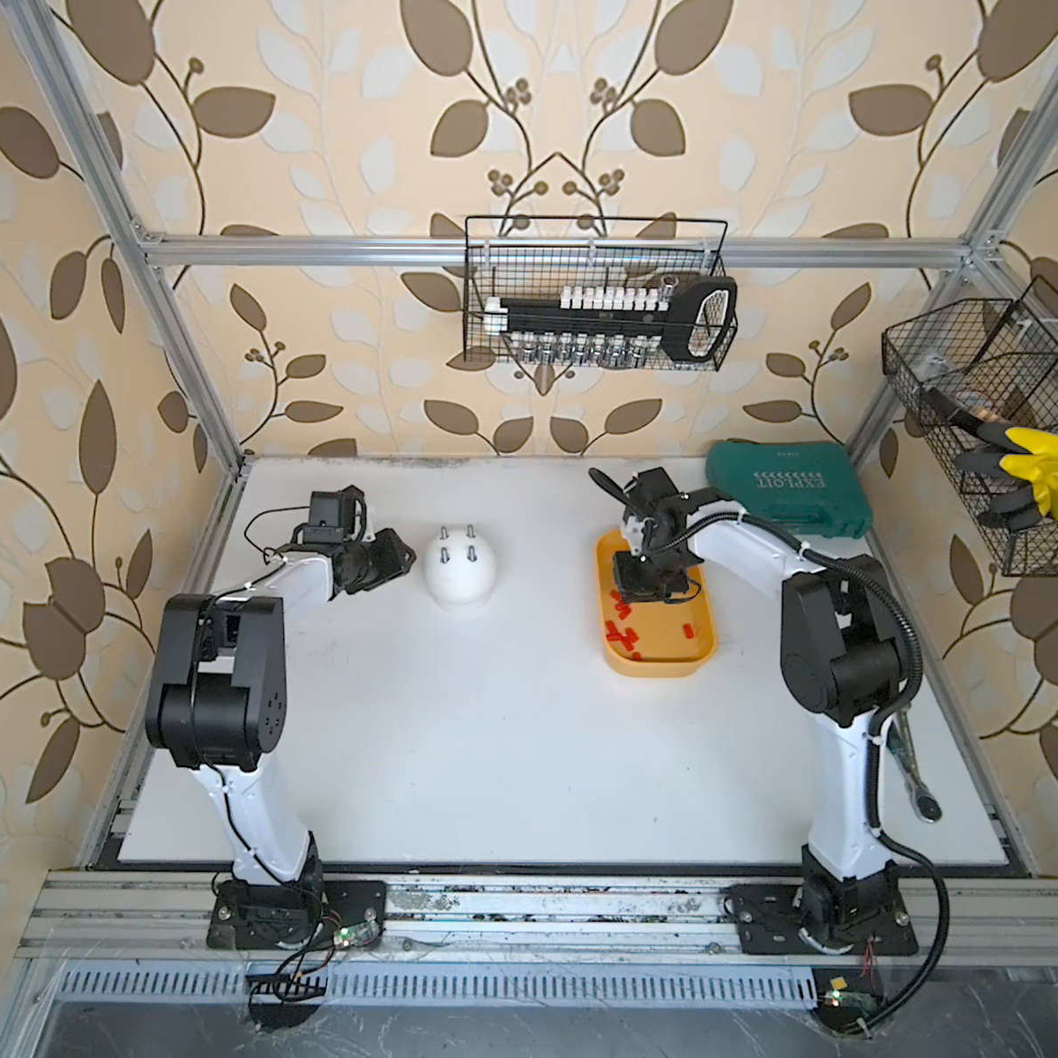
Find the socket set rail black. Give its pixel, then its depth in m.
(632, 324), 0.848 m
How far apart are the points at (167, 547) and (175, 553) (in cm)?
1.4
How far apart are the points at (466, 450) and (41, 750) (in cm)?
79.7
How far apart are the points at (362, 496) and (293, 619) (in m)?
0.340
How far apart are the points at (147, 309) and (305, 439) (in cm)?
34.3
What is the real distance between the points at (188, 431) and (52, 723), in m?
0.526
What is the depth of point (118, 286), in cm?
93.5
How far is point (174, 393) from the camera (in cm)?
108.4
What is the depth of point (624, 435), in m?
1.220
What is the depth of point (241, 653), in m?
0.518
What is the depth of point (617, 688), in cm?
94.4
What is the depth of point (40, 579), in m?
0.778
